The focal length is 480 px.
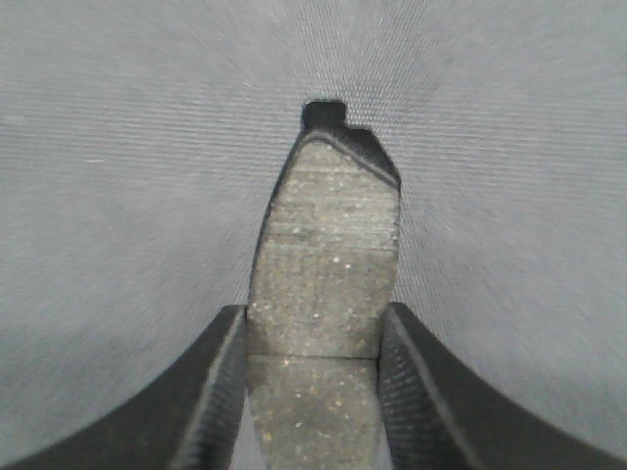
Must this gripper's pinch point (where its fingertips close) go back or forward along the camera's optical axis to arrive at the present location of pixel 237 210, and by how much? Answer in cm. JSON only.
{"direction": "forward", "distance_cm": 8.5}

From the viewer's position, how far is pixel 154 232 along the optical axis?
0.208 meters

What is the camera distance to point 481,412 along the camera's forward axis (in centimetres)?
7.3

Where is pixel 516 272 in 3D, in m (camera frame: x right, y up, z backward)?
(0.081, -0.021, -0.194)

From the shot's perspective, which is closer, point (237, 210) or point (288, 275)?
point (288, 275)

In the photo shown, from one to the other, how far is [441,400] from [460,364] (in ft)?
0.045

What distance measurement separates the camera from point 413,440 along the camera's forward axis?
9.0cm

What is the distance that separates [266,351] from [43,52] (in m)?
0.184

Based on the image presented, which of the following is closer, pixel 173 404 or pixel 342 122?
pixel 173 404

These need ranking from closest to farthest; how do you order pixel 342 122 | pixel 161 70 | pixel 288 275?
pixel 288 275
pixel 342 122
pixel 161 70

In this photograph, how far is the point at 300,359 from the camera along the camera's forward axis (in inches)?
4.71

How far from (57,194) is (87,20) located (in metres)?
0.080

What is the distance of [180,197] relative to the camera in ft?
0.683

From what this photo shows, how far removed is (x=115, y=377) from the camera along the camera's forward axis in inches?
8.02

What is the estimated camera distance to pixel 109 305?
207 mm

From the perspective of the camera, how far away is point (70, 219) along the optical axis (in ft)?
0.694

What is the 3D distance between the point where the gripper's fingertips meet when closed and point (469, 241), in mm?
101

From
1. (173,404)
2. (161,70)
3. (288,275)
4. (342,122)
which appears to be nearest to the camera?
(173,404)

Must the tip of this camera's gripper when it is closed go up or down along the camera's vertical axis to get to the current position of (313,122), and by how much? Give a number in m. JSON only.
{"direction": "up", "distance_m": 0.066}

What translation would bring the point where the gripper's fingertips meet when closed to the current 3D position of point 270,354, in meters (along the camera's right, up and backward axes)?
(-0.010, -0.003, 0.001)

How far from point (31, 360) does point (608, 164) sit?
251 mm

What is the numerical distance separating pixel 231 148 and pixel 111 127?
0.179 ft

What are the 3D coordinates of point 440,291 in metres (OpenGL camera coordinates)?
(0.051, -0.029, -0.195)

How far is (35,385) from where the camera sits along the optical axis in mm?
207

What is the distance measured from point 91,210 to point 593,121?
211 millimetres

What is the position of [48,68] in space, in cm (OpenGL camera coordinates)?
(-11.8, 6.8, -21.9)
